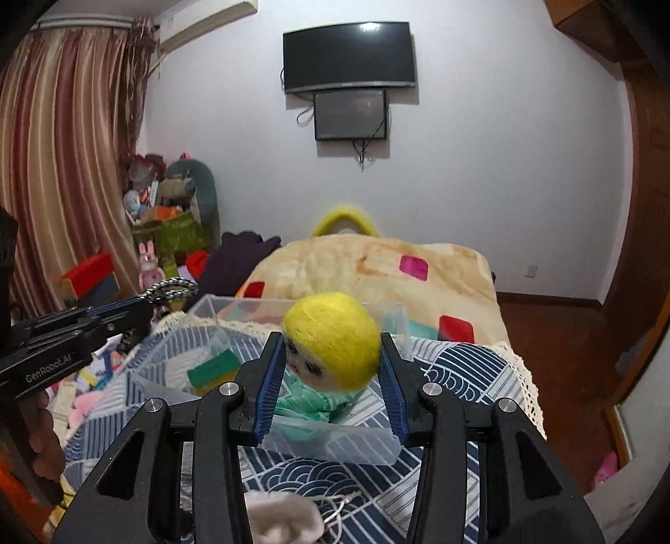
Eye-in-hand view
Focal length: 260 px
### What distance is the blue patterned cover @ x=464, y=368 from the camera at?
~0.237 metres.

### how far the yellow felt ball @ x=335, y=338 from the blue patterned cover @ x=464, y=368
~0.216 metres.

### Need to know if the green-and-yellow sponge @ x=213, y=368 is further from the camera than the spot at x=319, y=448. True or false?
True.

### How far from the camera would you say the bin @ x=293, y=440 is?
~0.170 metres.

### Guess how far the green cloth @ x=310, y=401 is from the lens.
~0.207 metres.

### the depth at the cream blanket @ x=376, y=268?
~0.693 metres.

### For my depth test, please say which of the yellow felt ball @ x=335, y=338 and the spot at x=298, y=225 is the farther object.
The spot at x=298, y=225.

### How far is the spot at x=226, y=440 from me, looking through this camera?
~0.054 metres.

